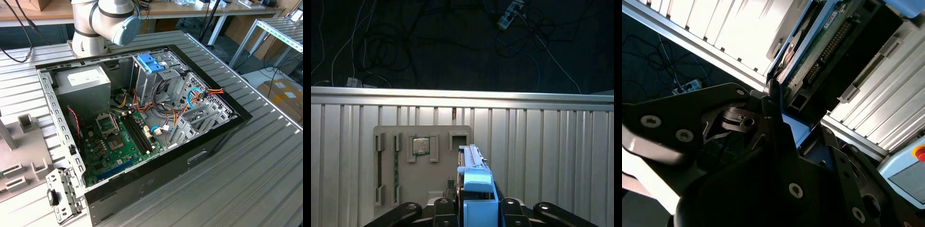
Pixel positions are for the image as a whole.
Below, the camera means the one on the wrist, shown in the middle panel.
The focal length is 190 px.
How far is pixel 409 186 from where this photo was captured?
0.398 m

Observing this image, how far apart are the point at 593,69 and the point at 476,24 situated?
2.834 feet

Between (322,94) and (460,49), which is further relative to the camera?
(460,49)

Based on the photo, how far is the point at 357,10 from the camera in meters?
1.203

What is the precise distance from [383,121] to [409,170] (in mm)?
120

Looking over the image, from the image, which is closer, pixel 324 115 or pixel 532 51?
pixel 324 115

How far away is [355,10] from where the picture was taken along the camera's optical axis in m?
1.202

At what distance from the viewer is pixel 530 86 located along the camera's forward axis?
1.256 metres

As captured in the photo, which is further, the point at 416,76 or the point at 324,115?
the point at 416,76

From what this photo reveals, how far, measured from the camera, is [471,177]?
0.411 feet

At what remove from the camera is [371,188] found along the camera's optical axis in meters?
0.402

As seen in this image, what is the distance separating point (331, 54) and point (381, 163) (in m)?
1.161

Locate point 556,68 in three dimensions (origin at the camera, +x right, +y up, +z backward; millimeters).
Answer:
(643, 325, -1265)

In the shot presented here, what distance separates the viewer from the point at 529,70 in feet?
4.119

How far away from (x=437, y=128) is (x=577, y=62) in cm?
127.5

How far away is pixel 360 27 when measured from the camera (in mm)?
1202

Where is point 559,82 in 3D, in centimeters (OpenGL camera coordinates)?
(65.9, 22.8, -126.7)
